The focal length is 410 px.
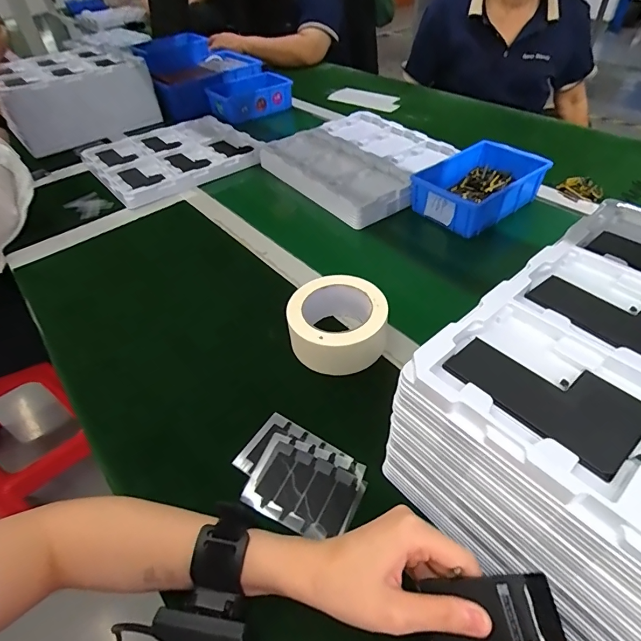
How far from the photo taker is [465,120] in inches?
36.70

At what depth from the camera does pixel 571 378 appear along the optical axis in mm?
261

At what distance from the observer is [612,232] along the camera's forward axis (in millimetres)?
377

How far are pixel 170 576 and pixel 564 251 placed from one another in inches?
15.78

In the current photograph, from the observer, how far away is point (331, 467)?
0.372 m

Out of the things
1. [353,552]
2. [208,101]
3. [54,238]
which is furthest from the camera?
[208,101]

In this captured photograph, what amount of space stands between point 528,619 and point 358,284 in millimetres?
327

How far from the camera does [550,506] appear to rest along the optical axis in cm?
22.0

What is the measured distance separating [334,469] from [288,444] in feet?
0.166

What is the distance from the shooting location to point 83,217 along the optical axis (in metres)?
0.752

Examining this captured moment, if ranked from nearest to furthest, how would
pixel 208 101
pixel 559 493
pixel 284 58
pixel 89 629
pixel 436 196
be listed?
pixel 559 493
pixel 436 196
pixel 89 629
pixel 208 101
pixel 284 58

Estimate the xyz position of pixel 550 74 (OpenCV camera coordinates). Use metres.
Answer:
(0.625, -0.669, 1.108)

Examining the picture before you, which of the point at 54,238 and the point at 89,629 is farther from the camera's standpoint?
the point at 89,629

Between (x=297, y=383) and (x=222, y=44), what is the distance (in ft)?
4.246

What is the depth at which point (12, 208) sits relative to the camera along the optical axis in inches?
26.62

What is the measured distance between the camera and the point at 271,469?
1.223 feet

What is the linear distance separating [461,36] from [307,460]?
1.148m

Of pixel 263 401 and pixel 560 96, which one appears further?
pixel 560 96

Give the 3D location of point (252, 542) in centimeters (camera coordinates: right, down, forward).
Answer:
(-4.6, 15.1, 27.7)

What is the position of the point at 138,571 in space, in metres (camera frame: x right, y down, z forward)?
(-0.129, 0.179, 0.291)

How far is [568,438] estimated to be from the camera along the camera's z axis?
23.2 cm

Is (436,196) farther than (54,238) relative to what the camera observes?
No

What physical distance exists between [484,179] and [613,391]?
543 millimetres
